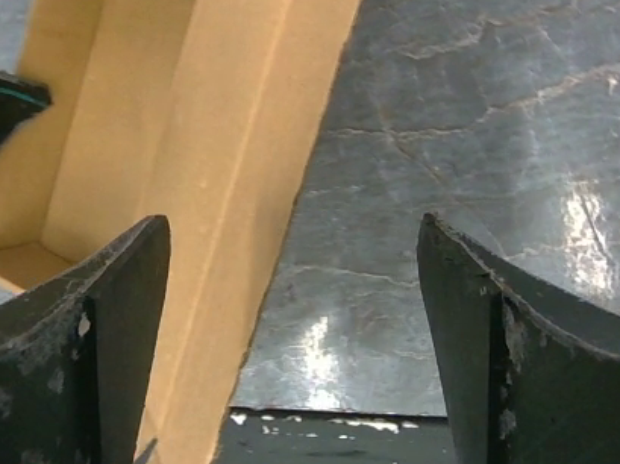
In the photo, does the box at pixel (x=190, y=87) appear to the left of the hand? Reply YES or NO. YES
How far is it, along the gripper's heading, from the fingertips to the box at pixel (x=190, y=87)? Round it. 11 cm
